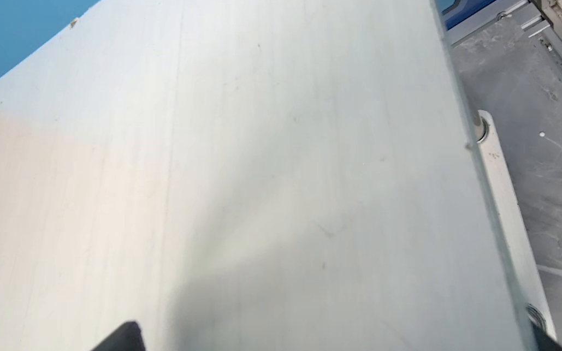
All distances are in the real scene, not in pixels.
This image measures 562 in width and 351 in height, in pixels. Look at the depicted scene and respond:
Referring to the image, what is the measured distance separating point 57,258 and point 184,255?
6.1cm

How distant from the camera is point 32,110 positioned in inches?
7.72

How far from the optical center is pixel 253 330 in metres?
0.109

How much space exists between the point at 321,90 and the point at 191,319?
0.247 ft

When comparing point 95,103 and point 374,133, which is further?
point 95,103

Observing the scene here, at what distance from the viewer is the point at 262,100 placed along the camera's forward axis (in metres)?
0.121

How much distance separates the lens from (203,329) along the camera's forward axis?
0.117 meters

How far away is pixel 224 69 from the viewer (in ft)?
0.436

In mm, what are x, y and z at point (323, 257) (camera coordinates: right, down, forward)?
(12, 20, 101)

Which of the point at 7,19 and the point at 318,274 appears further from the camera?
the point at 7,19

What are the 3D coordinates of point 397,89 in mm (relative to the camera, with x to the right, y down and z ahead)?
(32, -22, 96)

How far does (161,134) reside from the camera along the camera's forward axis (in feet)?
0.463

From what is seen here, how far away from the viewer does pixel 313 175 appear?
10.6 cm

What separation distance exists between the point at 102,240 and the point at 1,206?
0.076 metres

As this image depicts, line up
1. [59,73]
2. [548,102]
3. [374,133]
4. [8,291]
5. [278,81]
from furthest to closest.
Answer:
[548,102]
[59,73]
[8,291]
[278,81]
[374,133]

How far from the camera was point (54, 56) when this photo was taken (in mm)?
212

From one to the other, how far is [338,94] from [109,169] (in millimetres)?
98

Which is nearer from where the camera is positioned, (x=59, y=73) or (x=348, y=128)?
(x=348, y=128)

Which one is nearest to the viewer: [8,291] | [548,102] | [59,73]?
[8,291]

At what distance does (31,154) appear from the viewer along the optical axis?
7.36 inches

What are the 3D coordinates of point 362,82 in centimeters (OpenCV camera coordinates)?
(2.4, -2.5, 10.3)

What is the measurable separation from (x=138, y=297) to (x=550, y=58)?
17.49 inches

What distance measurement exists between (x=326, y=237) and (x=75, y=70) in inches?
6.00
